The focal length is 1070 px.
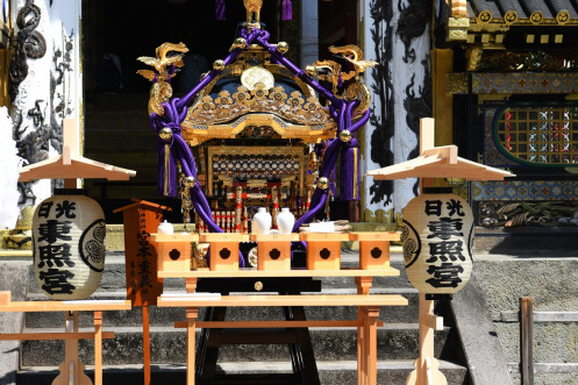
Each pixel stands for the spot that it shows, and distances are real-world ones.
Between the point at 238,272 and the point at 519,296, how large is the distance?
506 centimetres

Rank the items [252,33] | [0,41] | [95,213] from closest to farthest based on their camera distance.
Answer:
[95,213] → [252,33] → [0,41]

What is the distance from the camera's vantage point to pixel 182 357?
33.3 ft

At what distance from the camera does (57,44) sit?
479 inches

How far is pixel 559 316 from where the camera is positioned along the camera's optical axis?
10.3 m

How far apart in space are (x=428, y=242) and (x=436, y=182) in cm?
410

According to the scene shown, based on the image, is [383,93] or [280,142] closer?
[280,142]

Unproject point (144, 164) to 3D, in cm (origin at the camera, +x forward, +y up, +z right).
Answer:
(1742, 46, -236)

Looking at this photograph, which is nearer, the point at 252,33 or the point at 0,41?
the point at 252,33

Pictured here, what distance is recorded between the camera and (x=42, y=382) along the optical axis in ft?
31.8

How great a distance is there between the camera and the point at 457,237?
8662 mm

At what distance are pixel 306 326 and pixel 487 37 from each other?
519 centimetres

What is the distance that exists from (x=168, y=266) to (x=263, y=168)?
2.86 metres

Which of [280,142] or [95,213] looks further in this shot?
[280,142]

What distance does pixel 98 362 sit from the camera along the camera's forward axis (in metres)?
7.34

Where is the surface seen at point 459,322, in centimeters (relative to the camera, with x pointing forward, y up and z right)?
(1060, -129, 169)

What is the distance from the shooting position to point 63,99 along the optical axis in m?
12.2

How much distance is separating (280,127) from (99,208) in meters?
2.19

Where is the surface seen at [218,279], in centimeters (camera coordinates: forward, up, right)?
(788, -64, -52)

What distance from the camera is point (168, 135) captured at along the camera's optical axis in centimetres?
928

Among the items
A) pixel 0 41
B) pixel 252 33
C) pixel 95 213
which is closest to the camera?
pixel 95 213

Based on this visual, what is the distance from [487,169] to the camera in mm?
8562

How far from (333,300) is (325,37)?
10.8m
